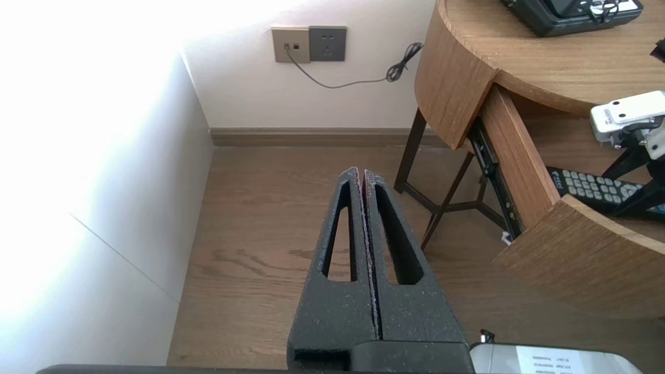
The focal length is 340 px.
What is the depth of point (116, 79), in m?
0.564
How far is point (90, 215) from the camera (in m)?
0.507
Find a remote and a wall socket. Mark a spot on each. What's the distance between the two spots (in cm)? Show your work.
Remote: at (599, 191), depth ≈ 41.0 cm
Wall socket: at (292, 37), depth ≈ 79.3 cm
Difference in the image plane ≈ 55.6 cm
Depth difference = 79.3 - 41.0 = 38.3 cm
Distance = sqrt(difference in the image plane^2 + depth difference^2) = sqrt(55.6^2 + 38.3^2) = 67.5 cm
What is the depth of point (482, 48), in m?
0.446
